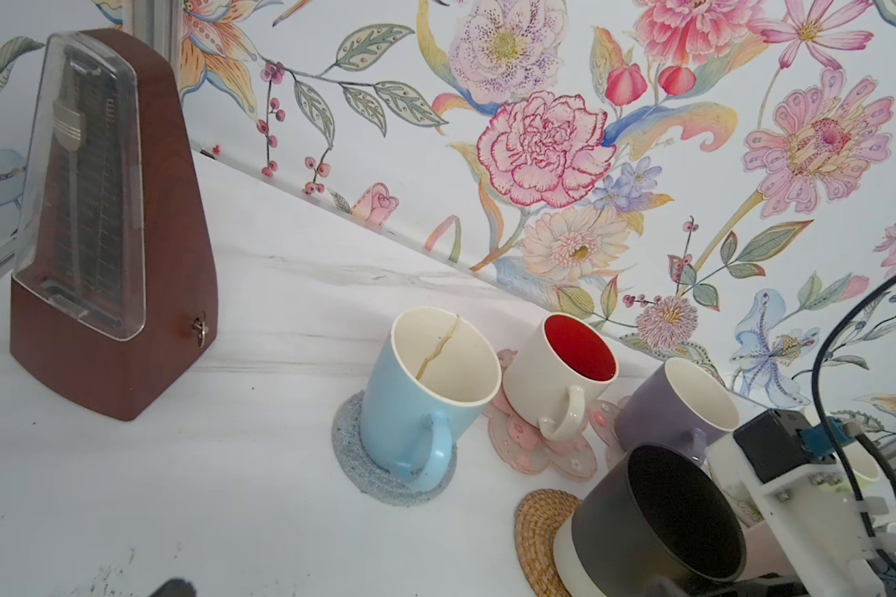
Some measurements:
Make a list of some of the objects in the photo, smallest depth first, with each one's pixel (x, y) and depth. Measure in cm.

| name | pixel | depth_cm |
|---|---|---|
| brown metronome | [114, 290] | 26.2 |
| blue coaster | [373, 480] | 34.6 |
| light blue mug | [434, 374] | 37.1 |
| white mug | [565, 365] | 40.8 |
| pink flower coaster | [519, 443] | 44.2 |
| pink flower coaster | [602, 415] | 52.1 |

